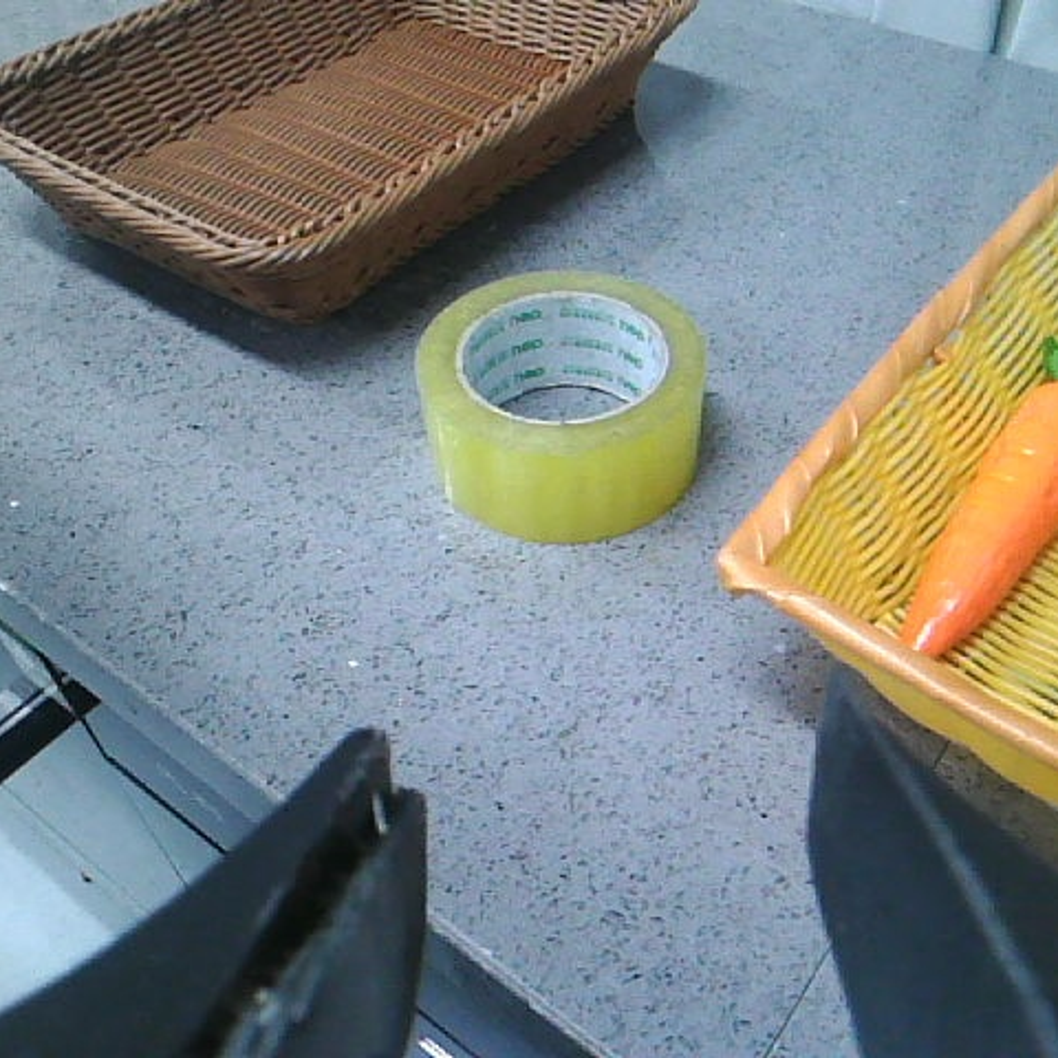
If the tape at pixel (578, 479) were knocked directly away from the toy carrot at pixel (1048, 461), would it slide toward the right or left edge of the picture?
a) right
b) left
b
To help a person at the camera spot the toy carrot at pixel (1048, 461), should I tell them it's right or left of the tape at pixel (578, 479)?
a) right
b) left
a
